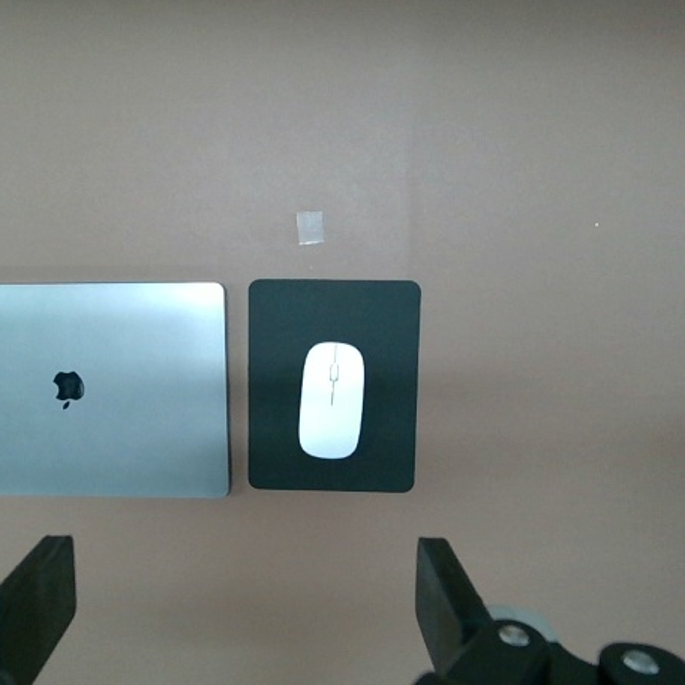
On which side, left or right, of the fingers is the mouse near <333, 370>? Right
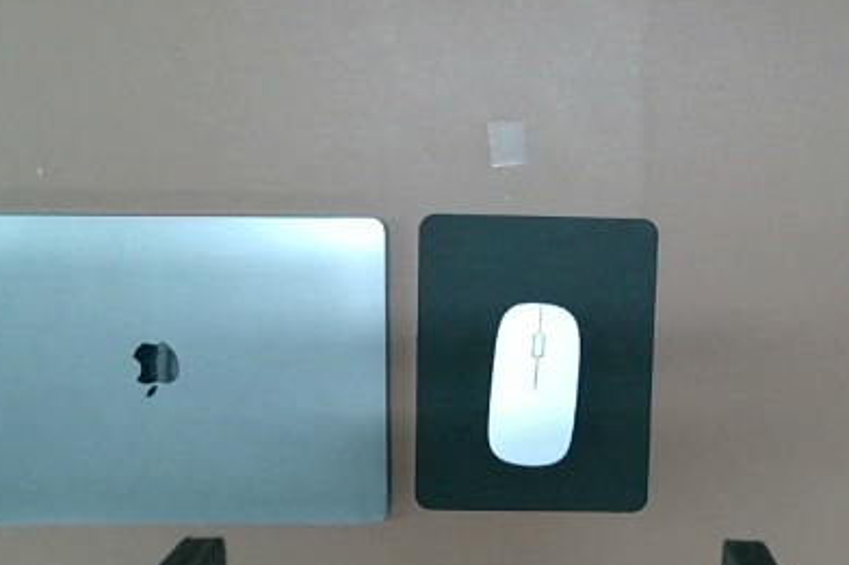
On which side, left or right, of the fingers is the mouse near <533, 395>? Right
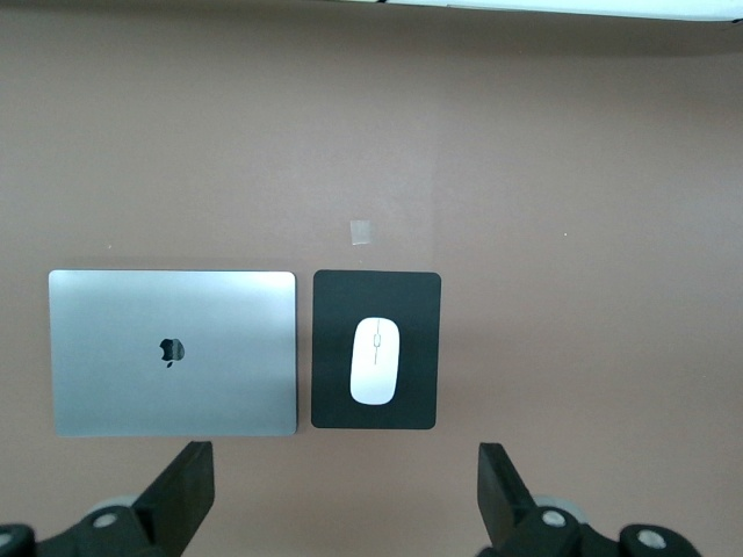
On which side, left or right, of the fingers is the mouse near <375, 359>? Right
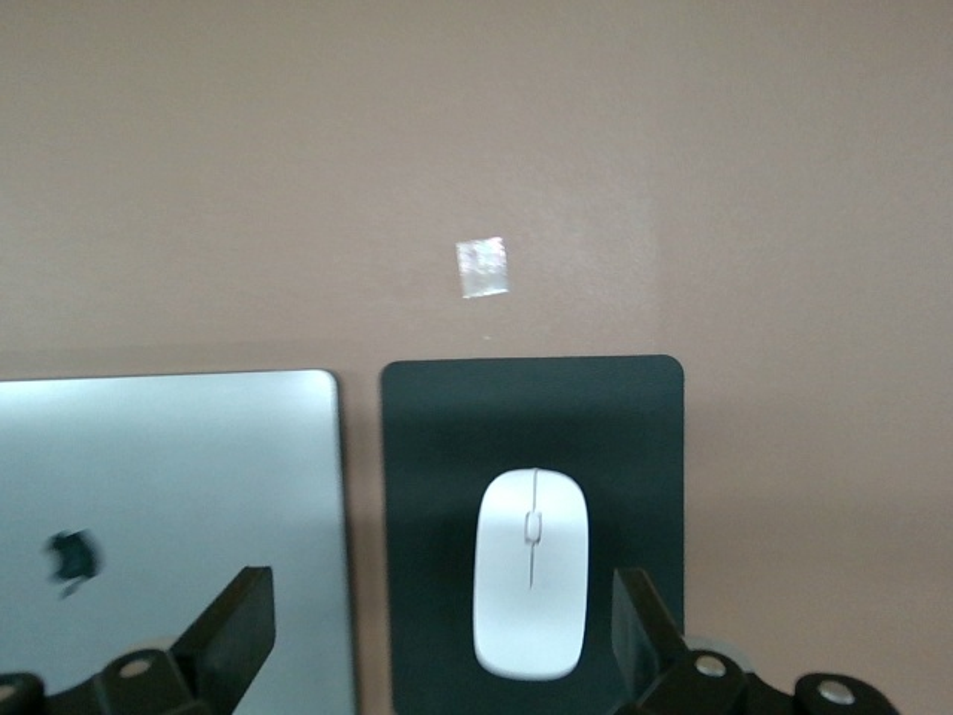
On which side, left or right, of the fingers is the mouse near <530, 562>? Right
